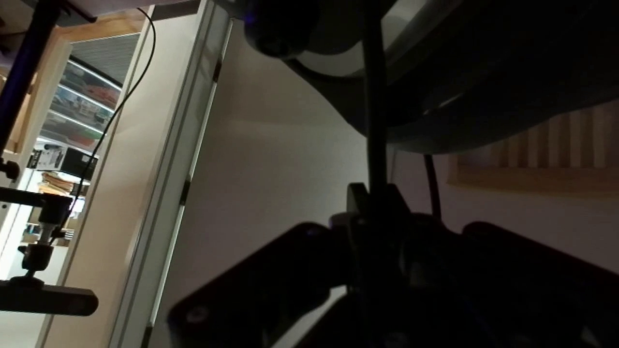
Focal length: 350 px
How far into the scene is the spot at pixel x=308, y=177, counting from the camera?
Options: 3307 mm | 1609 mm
1609 mm
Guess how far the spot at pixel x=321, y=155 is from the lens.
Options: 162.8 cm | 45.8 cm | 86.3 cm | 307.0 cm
162.8 cm
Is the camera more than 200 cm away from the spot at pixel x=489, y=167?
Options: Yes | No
No
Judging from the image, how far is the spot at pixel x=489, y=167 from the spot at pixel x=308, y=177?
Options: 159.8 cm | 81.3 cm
81.3 cm
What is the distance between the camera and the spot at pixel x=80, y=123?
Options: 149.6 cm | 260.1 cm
260.1 cm
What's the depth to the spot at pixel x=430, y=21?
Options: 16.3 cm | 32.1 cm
16.3 cm
